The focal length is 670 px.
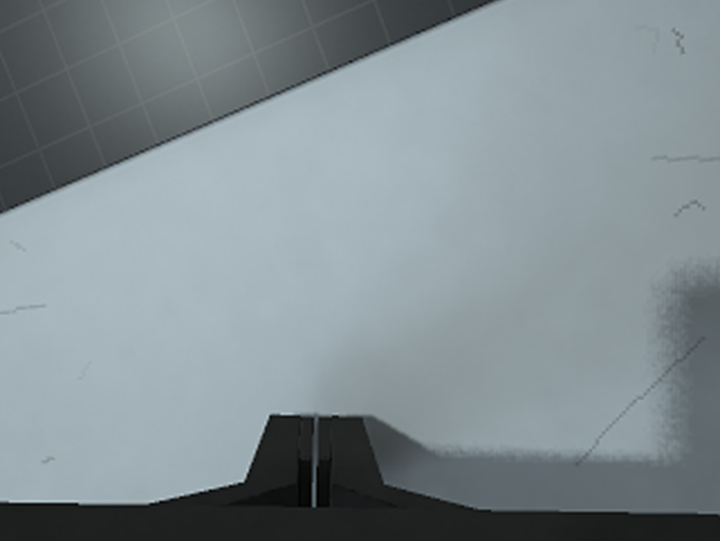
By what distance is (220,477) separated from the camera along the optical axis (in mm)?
131

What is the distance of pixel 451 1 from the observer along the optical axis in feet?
0.368

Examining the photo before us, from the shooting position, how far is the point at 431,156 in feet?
0.385

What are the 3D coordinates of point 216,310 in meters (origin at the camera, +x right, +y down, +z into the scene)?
(-0.027, 0.008, 0.126)

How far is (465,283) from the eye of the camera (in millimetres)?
120

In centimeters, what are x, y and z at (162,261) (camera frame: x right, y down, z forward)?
(-3.8, -0.2, 12.6)

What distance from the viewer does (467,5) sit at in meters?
0.112

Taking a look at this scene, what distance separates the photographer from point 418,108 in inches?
4.59

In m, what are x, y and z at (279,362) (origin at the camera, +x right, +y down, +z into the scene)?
(-0.015, 0.017, 0.126)

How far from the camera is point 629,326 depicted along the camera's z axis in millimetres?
117

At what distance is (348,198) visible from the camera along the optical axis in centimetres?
12.0

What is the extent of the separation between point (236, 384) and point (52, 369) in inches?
1.52

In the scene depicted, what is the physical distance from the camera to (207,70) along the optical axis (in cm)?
11.9

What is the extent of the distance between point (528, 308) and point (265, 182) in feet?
0.171
